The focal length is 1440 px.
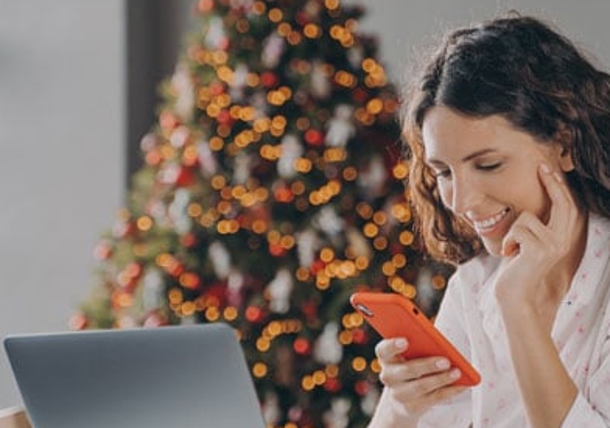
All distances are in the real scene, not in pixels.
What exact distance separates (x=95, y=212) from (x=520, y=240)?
3.04 meters

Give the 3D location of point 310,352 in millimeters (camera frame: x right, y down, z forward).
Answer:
(14, 350, 3648)

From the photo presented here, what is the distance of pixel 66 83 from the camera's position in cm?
466

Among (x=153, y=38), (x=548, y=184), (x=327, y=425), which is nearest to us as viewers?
(x=548, y=184)

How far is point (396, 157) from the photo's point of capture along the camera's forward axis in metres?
3.76

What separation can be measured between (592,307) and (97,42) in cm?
310

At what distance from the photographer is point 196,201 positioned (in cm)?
378

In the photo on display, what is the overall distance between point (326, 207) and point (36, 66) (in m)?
1.48

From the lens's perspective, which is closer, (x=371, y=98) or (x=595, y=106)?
(x=595, y=106)

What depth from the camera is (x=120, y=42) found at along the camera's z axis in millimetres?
4599

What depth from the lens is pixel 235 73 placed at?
381 cm

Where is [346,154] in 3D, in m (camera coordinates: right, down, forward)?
(0.11, -0.15, 3.71)

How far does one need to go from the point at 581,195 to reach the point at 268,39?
2047 mm

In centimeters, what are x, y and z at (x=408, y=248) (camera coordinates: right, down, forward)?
(27, 9, 369)

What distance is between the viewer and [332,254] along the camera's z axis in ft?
11.9

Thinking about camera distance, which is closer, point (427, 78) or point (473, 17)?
point (427, 78)

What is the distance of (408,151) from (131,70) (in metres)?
2.48

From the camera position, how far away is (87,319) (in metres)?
3.97

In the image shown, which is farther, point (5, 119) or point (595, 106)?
point (5, 119)

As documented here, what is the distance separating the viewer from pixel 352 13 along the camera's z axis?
3877 mm

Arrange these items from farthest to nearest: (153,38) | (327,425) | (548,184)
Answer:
(153,38)
(327,425)
(548,184)

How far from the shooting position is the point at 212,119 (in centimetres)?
382

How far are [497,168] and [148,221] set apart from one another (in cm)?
221
